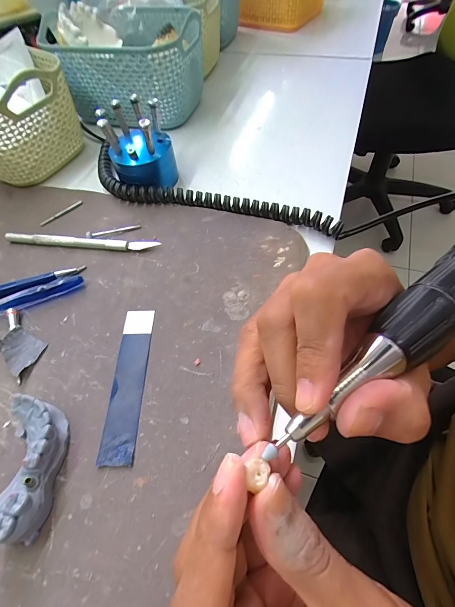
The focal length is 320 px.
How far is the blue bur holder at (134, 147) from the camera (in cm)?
29.7
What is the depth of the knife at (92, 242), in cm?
27.6
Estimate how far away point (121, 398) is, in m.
0.205
